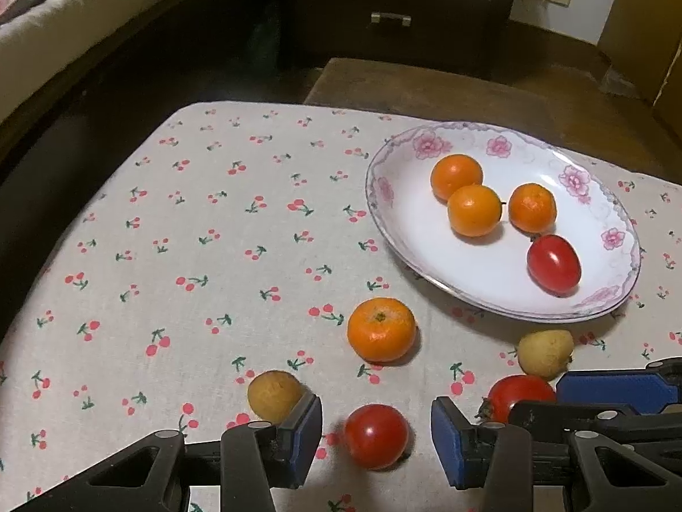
Input: Suppose the cherry-print cloth located at (223, 259) gets bumped leftward in the photo. Does that move it toward the centre?
Output: no
Input: If the two vertical halves of the frame changed places, would the white floral plate located at (486, 274) be found to the left of the centre line?
Output: yes
Input: Is less or more of the cherry-print cloth located at (223, 259) found on the photo's right half than on its left half?
Output: less
Input: With y measured downward from the top of the image, whose center has the higher y number, the red tomato located at (375, 431) or the orange located at (381, 326)?
Output: the red tomato
